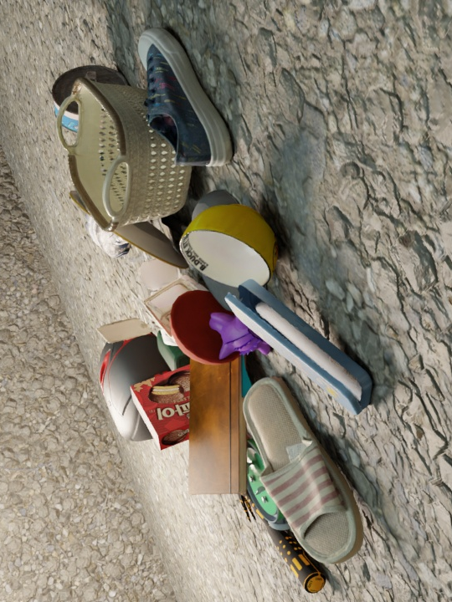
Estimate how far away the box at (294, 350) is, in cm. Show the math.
Opposite edges: (237, 291), (370, 401)
Actual span across the view ≈ 19.6 cm
Span in the image = √((370 − 237)² + (401 − 291)²) = 173 px
Focal length ≈ 770 px
Depth = focal length × actual span ÷ span in the image = 770 × 19.6 ÷ 173 = 87.2 cm
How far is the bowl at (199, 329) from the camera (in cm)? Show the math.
Opposite edges: (204, 290), (204, 363)
Actual span across the view ≈ 10.6 cm
Span in the image = 363 − 290 = 73 px
Depth = focal length × actual span ÷ span in the image = 770 × 10.6 ÷ 73 = 111.8 cm
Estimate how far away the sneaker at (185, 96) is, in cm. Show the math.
Opposite edges: (144, 31), (219, 166)
Actual span across the view ≈ 20.3 cm
Span in the image = √((219 − 144)² + (166 − 31)²) = 154 px
Depth = focal length × actual span ÷ span in the image = 770 × 20.3 ÷ 154 = 101.5 cm
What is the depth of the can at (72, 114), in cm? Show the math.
Opposite edges: (62, 126), (119, 72)
Actual span across the view ≈ 13.2 cm
Span in the image = √((119 − 62)² + (126 − 72)²) = 79 px
Depth = focal length × actual span ÷ span in the image = 770 × 13.2 ÷ 79 = 128.7 cm
